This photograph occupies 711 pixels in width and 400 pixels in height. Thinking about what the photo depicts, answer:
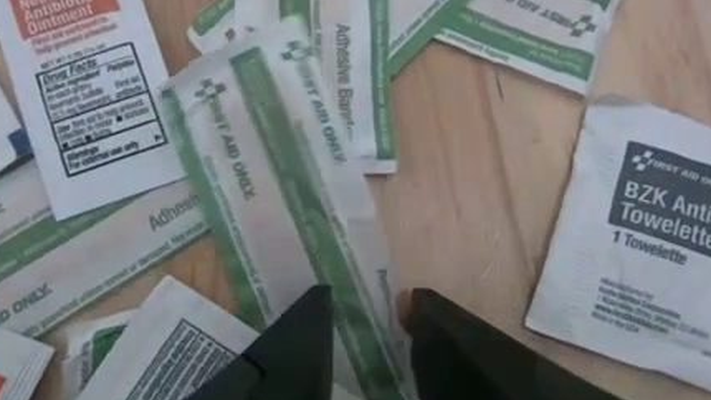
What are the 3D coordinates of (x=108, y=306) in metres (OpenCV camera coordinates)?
(-0.050, 0.022, 0.104)

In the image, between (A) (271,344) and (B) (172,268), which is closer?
(A) (271,344)

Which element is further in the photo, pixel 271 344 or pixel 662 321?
pixel 662 321

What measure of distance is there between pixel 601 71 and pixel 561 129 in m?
0.018

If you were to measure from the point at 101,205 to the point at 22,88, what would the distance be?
1.24 inches

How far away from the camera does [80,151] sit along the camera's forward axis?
0.110 m

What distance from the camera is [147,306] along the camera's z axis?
0.343ft

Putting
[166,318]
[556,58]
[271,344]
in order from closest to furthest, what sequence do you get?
[271,344], [166,318], [556,58]

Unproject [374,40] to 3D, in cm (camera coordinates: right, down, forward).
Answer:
(0.4, -3.6, 12.2)

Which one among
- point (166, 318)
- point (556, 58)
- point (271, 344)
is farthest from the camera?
point (556, 58)

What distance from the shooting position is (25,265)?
10.4 centimetres

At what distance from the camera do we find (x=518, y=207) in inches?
4.67

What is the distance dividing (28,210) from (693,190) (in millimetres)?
143

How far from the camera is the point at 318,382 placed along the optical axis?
7.4cm

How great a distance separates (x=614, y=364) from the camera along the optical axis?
115mm

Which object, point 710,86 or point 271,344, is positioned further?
point 710,86

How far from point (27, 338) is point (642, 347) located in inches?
4.95

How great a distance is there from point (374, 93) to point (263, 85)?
24 millimetres

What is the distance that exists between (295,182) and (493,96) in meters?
0.049

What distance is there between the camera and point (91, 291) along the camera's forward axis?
0.105m

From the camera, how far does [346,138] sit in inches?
4.60

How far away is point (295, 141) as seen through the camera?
116 millimetres

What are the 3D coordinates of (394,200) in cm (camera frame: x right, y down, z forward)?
(0.8, 0.0, 11.6)
